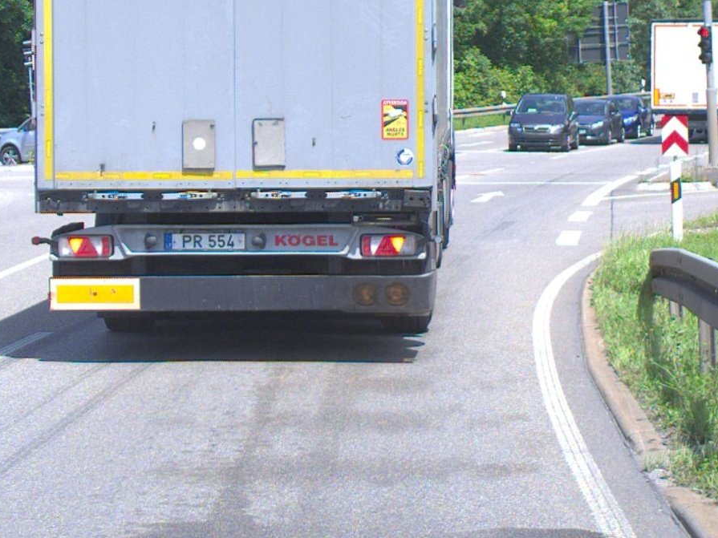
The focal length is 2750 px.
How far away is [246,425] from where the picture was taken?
1418 cm

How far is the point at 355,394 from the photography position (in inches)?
627

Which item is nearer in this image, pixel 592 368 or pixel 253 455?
pixel 253 455

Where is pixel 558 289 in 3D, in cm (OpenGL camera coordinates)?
(183, -18, -2534)

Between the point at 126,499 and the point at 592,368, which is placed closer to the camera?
the point at 126,499

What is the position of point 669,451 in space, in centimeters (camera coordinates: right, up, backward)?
(145, -84, -1290)

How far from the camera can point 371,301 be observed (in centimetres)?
1703

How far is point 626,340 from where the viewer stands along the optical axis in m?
18.0

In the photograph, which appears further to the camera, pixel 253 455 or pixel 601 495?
pixel 253 455

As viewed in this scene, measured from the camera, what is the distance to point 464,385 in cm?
1648

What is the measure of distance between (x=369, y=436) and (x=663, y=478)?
6.99 ft

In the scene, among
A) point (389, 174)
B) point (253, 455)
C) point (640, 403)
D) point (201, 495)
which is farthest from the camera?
point (389, 174)

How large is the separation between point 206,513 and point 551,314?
11286mm

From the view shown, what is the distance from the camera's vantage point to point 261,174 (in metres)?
16.9

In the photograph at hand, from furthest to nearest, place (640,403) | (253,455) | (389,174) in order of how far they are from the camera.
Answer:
(389,174), (640,403), (253,455)

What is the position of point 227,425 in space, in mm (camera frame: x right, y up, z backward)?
(-674, -798, -14138)

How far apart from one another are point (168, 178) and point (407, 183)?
1.48 meters

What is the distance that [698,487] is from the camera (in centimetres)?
1173

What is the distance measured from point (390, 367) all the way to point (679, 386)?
283 centimetres

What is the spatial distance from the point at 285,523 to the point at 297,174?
646cm

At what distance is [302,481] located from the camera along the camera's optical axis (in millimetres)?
12080

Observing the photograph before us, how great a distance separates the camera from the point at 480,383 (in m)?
16.6

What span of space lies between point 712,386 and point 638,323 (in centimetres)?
453
